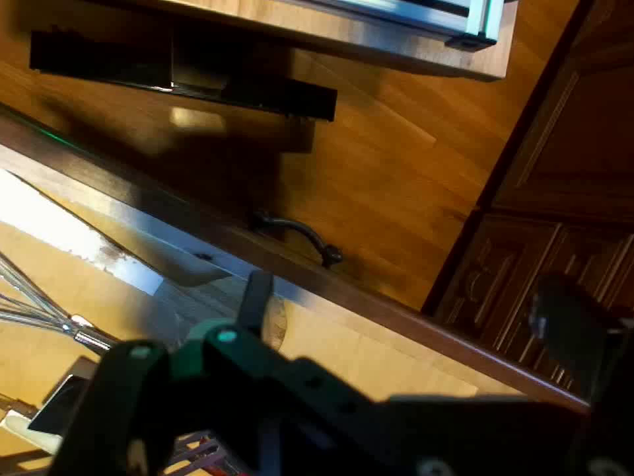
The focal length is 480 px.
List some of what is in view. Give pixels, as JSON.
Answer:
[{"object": "dark curved handle", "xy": [302, 231]}]

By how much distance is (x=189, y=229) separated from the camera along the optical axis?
305mm

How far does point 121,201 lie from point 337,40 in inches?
11.04

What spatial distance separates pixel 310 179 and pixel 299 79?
0.794 feet

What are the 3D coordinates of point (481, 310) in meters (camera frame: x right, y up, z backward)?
(0.379, -0.167, -1.122)

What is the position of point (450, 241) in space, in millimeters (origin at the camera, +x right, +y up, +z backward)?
(372, -10, -1354)

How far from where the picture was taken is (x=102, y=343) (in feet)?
1.345

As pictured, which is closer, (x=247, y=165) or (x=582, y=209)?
(x=582, y=209)

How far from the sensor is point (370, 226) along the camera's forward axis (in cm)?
128.3

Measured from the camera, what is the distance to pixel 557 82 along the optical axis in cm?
126.8

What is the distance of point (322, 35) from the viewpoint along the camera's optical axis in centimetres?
46.4

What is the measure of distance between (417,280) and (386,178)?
11.76 inches

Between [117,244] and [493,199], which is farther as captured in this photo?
[493,199]

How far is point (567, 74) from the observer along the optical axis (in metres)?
1.244

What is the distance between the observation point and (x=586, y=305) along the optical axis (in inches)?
5.29

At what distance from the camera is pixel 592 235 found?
0.934m

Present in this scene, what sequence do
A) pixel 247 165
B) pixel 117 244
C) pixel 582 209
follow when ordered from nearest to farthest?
1. pixel 117 244
2. pixel 582 209
3. pixel 247 165

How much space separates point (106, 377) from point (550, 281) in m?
0.129
